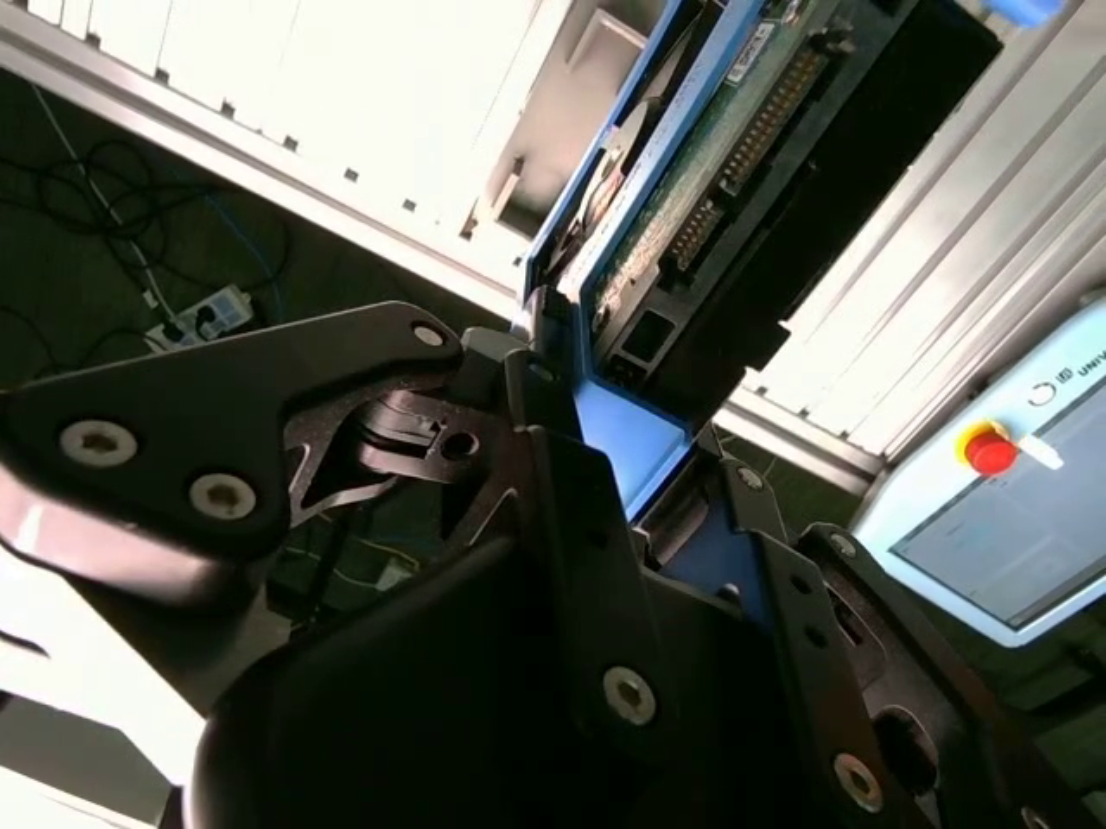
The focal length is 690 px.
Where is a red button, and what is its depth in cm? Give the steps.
Pixel: (989, 453)
Edges: (974, 437), (1007, 470)
Size in pixels = sqrt((1007 - 974)**2 + (470 - 437)**2) = 47 px
Real size ~ 3.1 cm
Depth = focal length * real size / size in pixels = 690 * 3.1 / 47 = 45.5 cm
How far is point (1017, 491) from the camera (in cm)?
50.0
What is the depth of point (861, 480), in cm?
54.3
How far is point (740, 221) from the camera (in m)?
0.119
